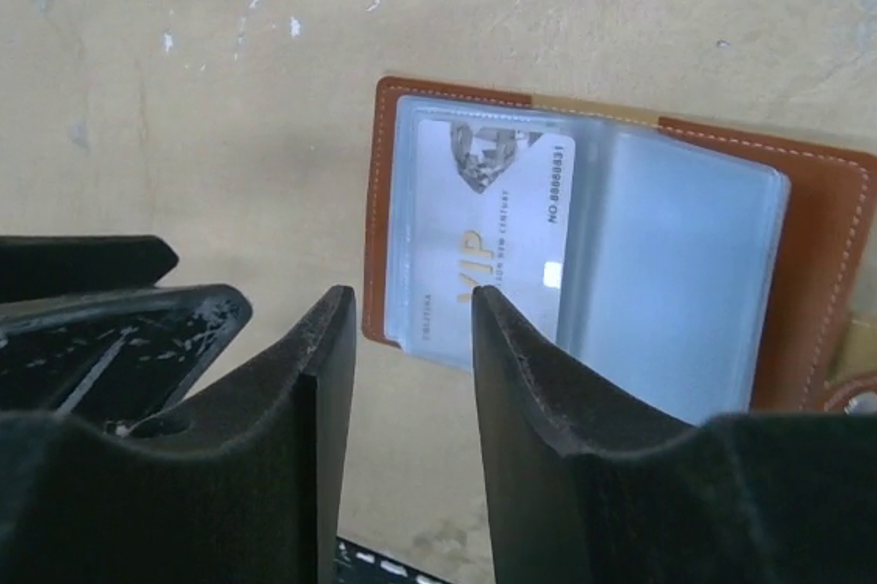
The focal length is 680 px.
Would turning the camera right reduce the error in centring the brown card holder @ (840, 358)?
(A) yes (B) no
(A)
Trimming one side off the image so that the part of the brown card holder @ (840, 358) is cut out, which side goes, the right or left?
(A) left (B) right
(B)
